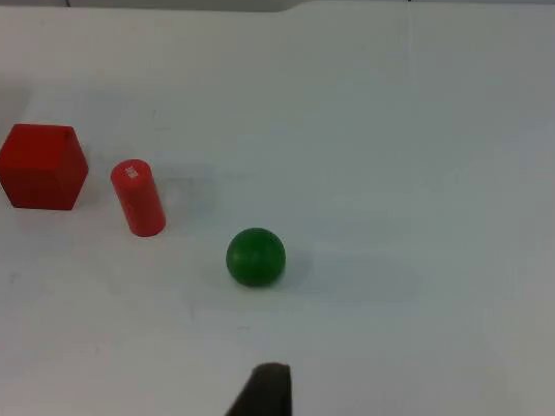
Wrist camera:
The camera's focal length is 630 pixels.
Operator: If the box drawn around the cube near <40, 166> is expanded until it covers the green ball near <256, 253> too, which vertical edge of the box stays where it was, the right or left one?
Robot: left
Operator: Looking at this photo, which side of the red cylinder near <132, 178> holds the green ball near <256, 253>, right or left?
Robot: right
Operator: Would a person facing the camera see the cube near <40, 166> to the left of the red cylinder near <132, 178>?
Robot: no
